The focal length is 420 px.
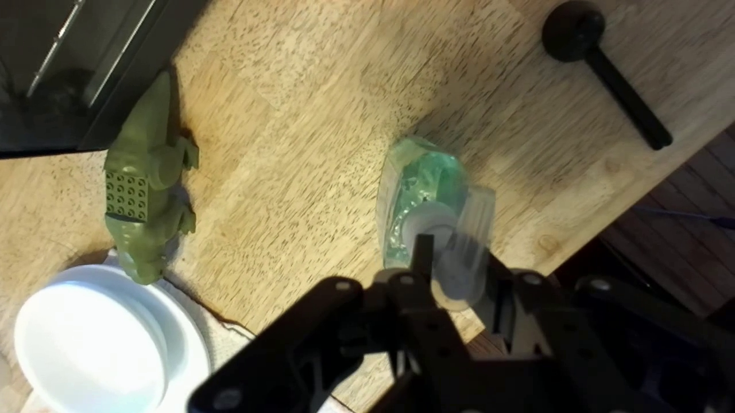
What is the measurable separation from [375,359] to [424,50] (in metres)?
0.22

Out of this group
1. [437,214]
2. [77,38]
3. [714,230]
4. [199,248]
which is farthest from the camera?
[714,230]

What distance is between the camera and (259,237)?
342mm

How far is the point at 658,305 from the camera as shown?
0.366ft

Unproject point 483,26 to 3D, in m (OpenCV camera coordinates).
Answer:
(0.074, -0.119, 0.274)

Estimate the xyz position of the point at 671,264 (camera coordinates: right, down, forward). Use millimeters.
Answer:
(821, 152, 1151)

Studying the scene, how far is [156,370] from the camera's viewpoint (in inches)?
13.48

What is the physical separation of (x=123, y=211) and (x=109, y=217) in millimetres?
10

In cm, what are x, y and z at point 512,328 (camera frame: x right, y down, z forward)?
(3.6, 3.0, 10.6)

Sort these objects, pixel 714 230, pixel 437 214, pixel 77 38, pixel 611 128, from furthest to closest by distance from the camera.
pixel 714 230 > pixel 611 128 > pixel 77 38 > pixel 437 214

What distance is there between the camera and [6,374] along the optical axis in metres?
0.43

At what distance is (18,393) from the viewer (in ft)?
1.43

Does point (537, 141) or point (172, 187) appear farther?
point (172, 187)

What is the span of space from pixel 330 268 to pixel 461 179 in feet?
0.55

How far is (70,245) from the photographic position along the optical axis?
37.2cm

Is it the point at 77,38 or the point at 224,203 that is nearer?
the point at 77,38

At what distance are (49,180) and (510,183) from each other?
376mm

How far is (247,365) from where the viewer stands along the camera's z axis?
0.09 meters

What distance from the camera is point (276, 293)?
35.4 cm

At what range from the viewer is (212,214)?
1.123 feet

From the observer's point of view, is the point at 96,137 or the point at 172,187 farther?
the point at 172,187

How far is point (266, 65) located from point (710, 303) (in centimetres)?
138.3

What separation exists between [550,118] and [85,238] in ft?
1.28
